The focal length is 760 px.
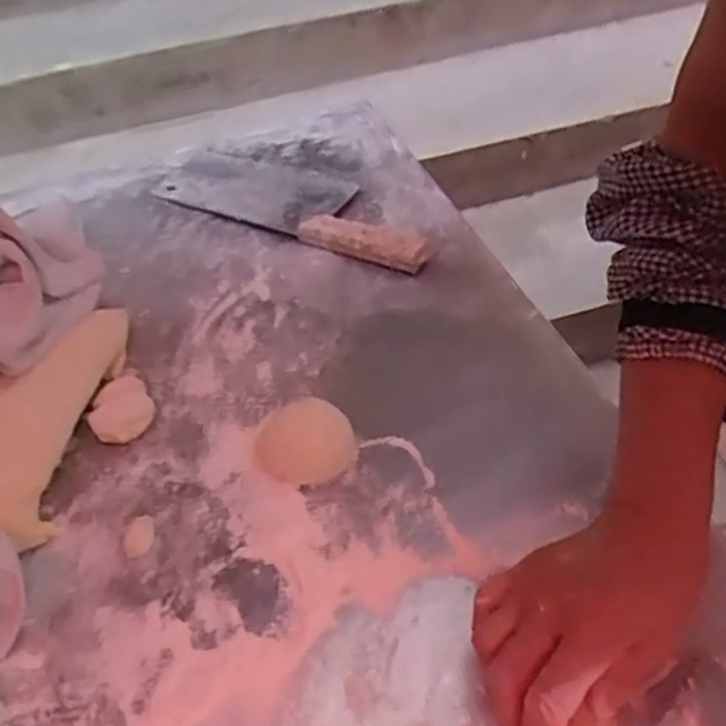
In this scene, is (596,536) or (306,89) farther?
(306,89)

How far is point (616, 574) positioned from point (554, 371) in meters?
0.228

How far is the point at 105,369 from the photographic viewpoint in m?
0.597

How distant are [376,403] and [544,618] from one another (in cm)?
22.7

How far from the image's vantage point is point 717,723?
0.404 meters

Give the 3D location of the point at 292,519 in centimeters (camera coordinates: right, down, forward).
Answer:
(-4.7, 10.4, 50.6)

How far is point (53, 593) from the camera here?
491 mm

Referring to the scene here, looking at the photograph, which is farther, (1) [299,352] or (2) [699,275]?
(1) [299,352]

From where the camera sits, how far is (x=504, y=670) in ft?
1.225

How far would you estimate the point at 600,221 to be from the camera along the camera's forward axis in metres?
0.437

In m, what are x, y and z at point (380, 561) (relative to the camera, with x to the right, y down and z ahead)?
(0.011, 0.124, 0.478)

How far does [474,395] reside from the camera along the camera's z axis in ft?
1.848

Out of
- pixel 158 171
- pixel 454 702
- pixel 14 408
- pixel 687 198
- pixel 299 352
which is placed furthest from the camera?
pixel 158 171

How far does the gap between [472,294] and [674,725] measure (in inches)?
13.67

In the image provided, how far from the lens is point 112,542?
51.1 cm

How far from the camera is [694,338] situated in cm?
38.4

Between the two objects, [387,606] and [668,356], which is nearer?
[668,356]

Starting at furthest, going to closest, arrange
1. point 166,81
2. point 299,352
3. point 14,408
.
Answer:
point 166,81, point 299,352, point 14,408

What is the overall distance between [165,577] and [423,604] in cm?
16.6

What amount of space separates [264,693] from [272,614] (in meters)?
0.043

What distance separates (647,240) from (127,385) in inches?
15.01

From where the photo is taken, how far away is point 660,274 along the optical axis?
0.382m

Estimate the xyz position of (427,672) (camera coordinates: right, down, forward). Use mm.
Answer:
(37, 179, 439)
